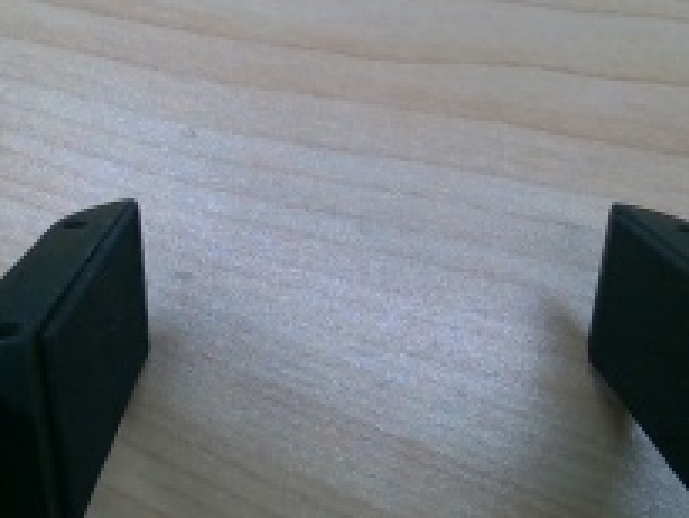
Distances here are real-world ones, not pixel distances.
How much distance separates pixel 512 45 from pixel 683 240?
2.59 inches

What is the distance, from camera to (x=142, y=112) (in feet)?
0.41

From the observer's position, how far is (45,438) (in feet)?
0.21

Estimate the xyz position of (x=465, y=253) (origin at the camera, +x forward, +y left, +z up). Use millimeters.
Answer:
(117, -19, 1)

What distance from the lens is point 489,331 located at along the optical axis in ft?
0.36

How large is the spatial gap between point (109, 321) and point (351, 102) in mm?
66

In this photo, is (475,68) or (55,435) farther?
(475,68)

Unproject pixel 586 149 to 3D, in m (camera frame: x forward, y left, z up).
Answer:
(0.127, -0.042, 0.019)

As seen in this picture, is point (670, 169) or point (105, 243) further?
point (670, 169)

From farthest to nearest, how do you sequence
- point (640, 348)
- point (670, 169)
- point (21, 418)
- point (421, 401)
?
point (670, 169), point (421, 401), point (640, 348), point (21, 418)

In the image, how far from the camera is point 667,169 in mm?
126

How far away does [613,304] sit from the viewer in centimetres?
9.0

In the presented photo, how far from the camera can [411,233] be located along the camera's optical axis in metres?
0.12

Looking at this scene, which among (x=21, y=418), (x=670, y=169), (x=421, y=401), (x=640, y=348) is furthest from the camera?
(x=670, y=169)

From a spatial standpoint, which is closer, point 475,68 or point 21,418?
point 21,418

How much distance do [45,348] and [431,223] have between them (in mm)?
70

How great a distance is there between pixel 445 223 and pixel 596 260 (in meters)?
0.02

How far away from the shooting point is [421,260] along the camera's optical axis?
0.12 metres

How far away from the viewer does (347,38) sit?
135 mm

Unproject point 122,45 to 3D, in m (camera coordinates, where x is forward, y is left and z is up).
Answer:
(0.131, 0.041, 0.039)

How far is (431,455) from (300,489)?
0.02 meters

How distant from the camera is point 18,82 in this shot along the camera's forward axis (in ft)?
0.41

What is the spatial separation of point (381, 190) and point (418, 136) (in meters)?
0.01
